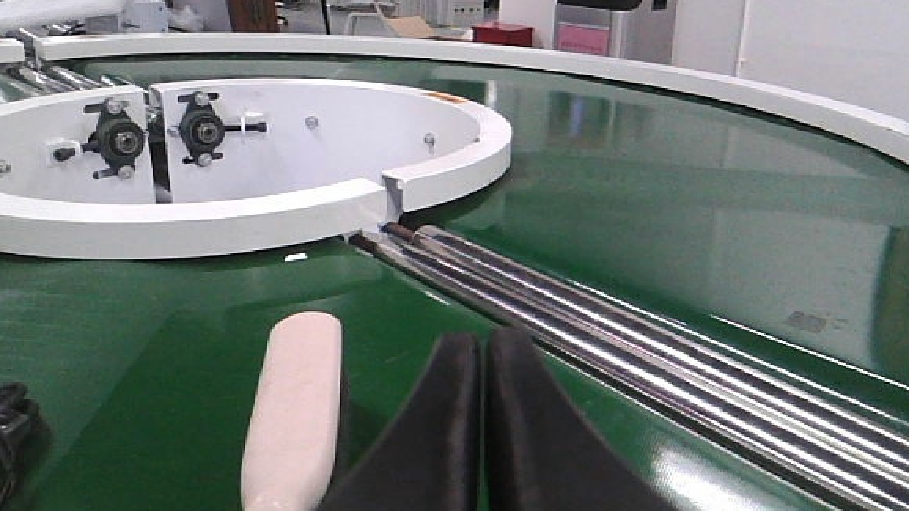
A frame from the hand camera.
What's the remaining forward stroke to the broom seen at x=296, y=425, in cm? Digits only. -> 16.9
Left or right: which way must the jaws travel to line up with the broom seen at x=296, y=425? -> left
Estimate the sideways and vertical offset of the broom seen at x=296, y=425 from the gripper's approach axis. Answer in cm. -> left: 7.4, then down: 13.7
